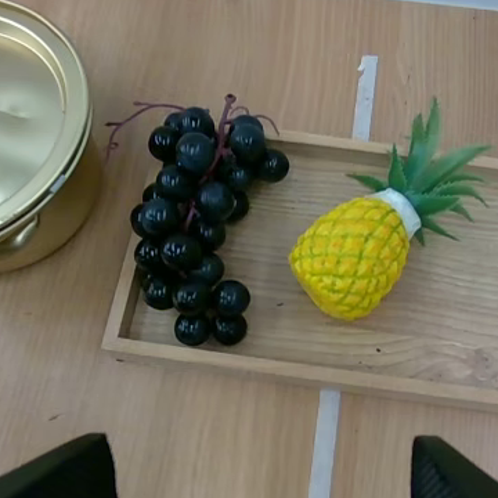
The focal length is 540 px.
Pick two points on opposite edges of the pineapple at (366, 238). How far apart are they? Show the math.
Real span ~ 12.7 cm
Endpoints: (307, 293), (469, 146)
Span in the image = sqrt((469 - 307)**2 + (293 - 146)**2) = 219 px
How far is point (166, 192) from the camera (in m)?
0.30
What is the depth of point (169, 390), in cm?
32.1
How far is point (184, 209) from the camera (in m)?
0.31
